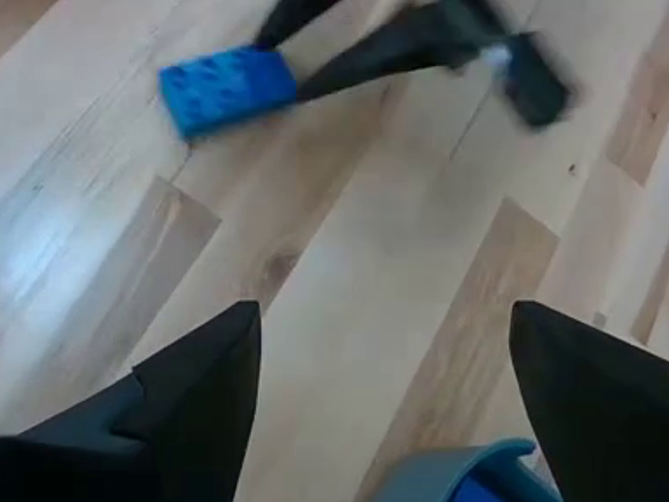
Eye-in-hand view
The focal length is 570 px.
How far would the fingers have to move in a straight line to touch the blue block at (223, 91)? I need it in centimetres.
around 20.2 centimetres
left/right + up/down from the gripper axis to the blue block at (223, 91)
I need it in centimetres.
6.3 centimetres to the left, then 2.5 centimetres up
